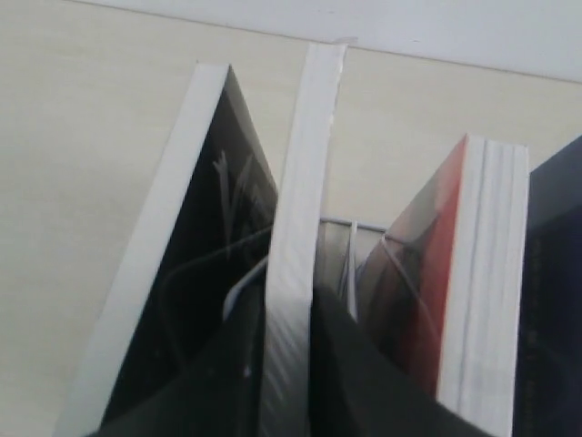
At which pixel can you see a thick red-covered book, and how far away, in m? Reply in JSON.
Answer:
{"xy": [482, 273], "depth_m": 0.107}

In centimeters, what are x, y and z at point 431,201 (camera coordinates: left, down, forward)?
(-4.6, 0.1, 14.6)

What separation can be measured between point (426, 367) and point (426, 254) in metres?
0.04

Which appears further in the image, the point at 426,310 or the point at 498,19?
the point at 498,19

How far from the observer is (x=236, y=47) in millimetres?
399

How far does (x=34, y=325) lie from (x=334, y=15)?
327 mm

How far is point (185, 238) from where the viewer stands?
124 mm

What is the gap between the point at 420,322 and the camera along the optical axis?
123 mm

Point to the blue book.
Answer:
[555,300]

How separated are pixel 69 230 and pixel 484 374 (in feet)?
1.06

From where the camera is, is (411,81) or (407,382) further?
(411,81)

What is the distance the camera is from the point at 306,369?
9.7cm

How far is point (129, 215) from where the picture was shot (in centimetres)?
34.5

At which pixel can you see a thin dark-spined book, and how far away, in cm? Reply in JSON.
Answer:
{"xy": [305, 182], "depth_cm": 11.5}

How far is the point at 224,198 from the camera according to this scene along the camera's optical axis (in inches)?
5.79

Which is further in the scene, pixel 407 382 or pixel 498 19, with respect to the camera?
pixel 498 19

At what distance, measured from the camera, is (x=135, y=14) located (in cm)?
42.2

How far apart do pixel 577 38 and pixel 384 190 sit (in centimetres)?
17.7

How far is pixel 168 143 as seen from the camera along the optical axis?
12.6 cm

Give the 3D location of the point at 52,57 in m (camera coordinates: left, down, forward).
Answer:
(0.214, -0.127, 0.408)
